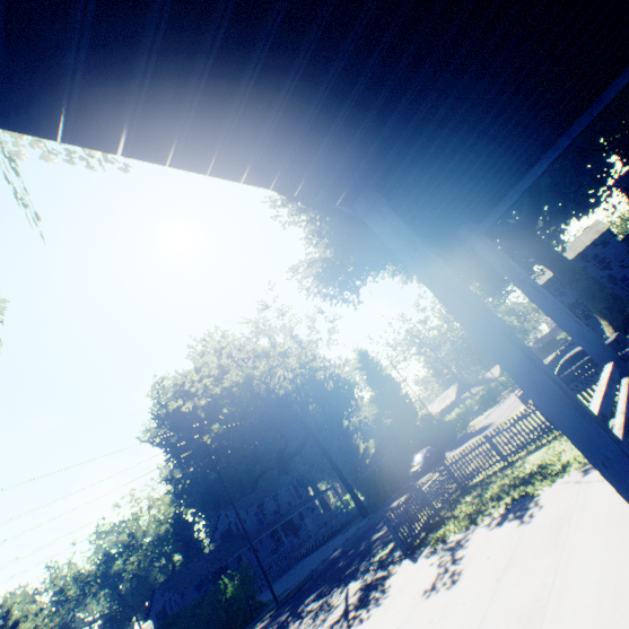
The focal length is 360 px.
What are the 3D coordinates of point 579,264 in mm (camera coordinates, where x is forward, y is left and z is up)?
(39643, -29863, 5653)

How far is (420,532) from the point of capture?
1305cm

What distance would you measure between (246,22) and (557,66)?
326 centimetres

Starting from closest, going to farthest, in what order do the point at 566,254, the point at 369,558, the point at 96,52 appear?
the point at 96,52 < the point at 369,558 < the point at 566,254

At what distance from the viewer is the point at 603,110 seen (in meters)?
4.34

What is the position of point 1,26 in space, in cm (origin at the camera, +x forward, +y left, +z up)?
(128, 111, 103)

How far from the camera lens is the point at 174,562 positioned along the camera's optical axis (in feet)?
265

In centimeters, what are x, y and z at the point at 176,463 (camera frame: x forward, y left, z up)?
(6498, 2406, -2597)

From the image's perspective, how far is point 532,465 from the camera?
11440 mm

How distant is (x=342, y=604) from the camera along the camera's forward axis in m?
12.0

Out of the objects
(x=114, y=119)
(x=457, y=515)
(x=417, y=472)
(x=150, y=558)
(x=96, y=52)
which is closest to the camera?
(x=96, y=52)

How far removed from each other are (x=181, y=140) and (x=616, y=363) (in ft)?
16.0

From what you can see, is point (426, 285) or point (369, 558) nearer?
point (426, 285)

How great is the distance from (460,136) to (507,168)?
154 centimetres

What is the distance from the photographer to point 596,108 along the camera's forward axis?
14.2 feet

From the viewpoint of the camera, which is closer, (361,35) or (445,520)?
(361,35)

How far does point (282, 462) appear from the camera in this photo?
66.8m

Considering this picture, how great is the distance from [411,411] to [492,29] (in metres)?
52.6

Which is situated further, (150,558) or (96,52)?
(150,558)

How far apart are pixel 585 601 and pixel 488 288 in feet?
101

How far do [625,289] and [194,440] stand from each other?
6669cm

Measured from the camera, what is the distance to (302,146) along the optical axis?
2.41 metres

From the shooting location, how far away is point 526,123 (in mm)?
3824
